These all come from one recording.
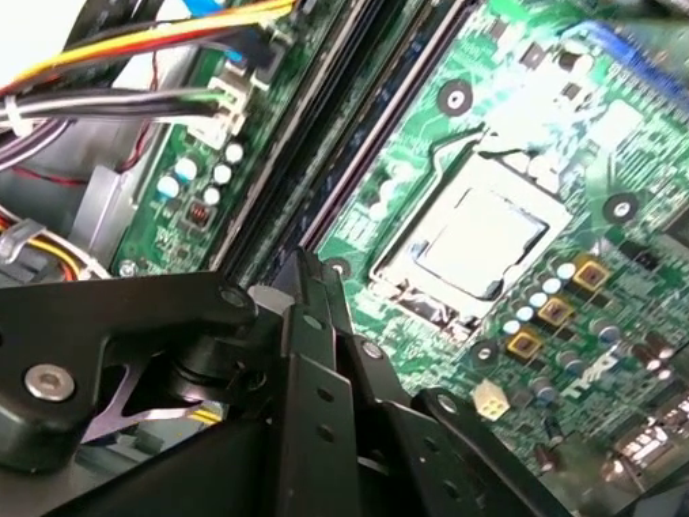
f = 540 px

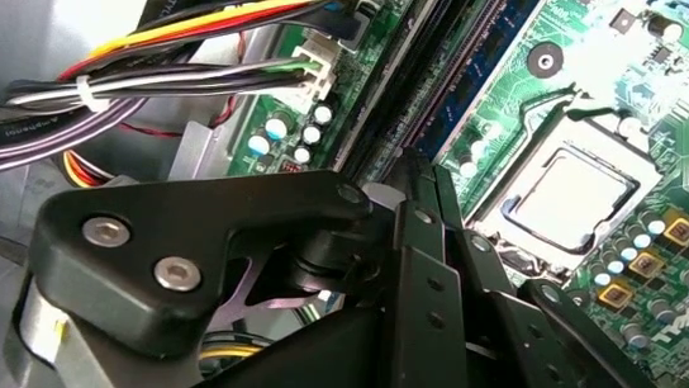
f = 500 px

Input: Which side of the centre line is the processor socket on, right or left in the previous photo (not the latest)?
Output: right
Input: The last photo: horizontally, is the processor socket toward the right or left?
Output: right
